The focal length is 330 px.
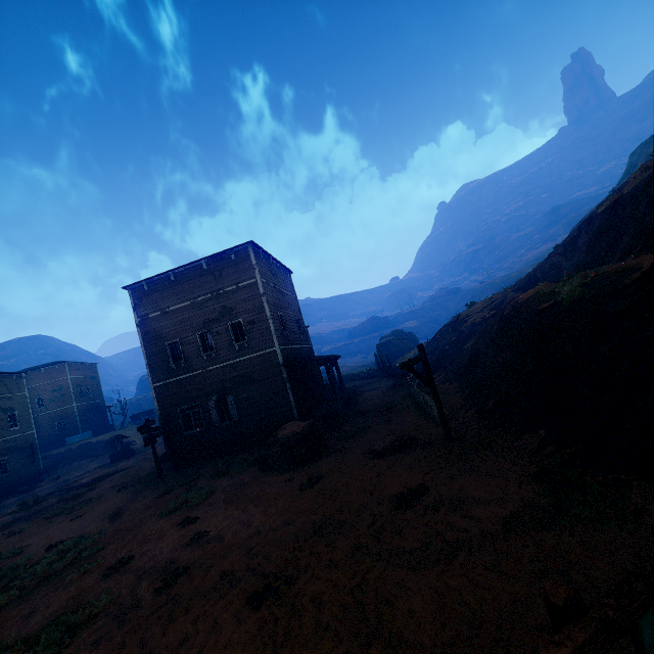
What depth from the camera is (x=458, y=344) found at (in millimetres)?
26688

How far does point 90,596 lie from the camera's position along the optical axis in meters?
7.50

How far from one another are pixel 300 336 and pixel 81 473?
2502cm

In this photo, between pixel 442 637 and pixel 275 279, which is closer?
pixel 442 637

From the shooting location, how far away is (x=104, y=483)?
21.0 m

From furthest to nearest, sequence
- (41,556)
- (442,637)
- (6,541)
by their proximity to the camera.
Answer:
(6,541)
(41,556)
(442,637)

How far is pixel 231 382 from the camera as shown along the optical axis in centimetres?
1822

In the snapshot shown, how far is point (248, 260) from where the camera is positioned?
18391 millimetres

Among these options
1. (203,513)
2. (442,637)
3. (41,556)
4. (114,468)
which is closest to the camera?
(442,637)

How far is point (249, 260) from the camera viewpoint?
18.4 m

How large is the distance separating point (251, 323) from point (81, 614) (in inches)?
510

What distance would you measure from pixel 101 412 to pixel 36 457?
51.7 ft

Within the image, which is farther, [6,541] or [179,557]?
[6,541]

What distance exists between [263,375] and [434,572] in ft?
45.6

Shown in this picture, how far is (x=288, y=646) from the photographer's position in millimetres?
4559

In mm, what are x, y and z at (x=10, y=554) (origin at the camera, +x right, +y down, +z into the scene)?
(-11810, 8490, 12211)

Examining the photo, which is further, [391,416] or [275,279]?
[275,279]

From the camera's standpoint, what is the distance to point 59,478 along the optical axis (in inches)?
1204

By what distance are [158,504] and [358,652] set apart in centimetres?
1163

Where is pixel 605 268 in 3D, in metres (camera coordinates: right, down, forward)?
(8.42, -1.78, 9.88)

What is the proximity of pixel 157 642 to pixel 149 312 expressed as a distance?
17.0 m

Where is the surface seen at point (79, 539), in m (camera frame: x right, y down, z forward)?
(-8.78, 7.51, 11.59)

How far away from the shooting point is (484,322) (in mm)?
26188
